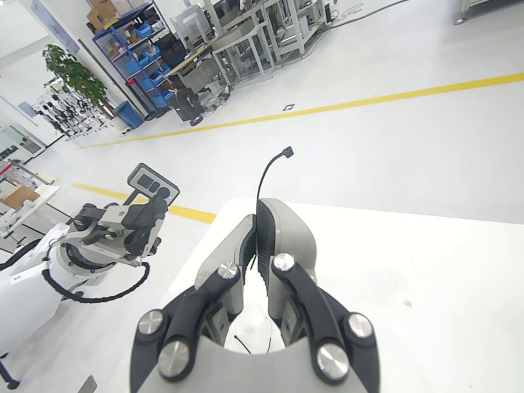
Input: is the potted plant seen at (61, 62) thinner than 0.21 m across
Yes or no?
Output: No
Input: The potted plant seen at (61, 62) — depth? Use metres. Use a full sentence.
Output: From the viewpoint of this photo, the potted plant seen at (61, 62) is 4.232 m away.
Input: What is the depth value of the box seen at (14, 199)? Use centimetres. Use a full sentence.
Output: The box seen at (14, 199) appears at a camera distance of 199.9 cm.
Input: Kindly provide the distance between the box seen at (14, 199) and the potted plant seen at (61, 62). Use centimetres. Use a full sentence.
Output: The box seen at (14, 199) and the potted plant seen at (61, 62) are 402.0 cm apart.
